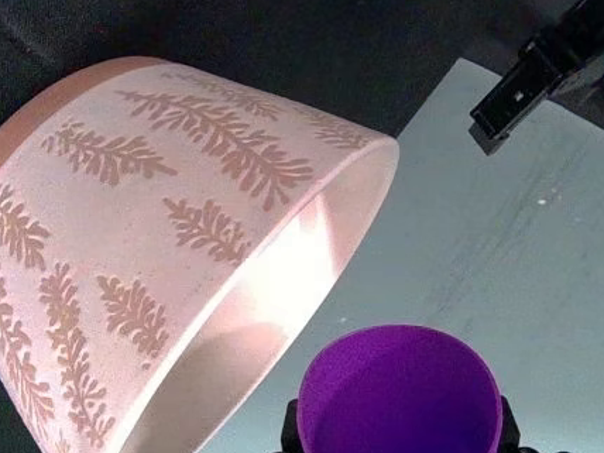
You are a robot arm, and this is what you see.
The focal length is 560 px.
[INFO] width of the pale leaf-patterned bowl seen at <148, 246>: 9.7 cm.
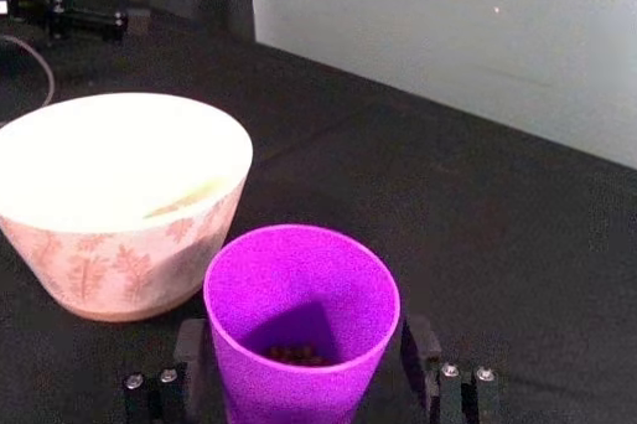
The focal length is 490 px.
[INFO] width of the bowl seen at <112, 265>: 12.8 cm.
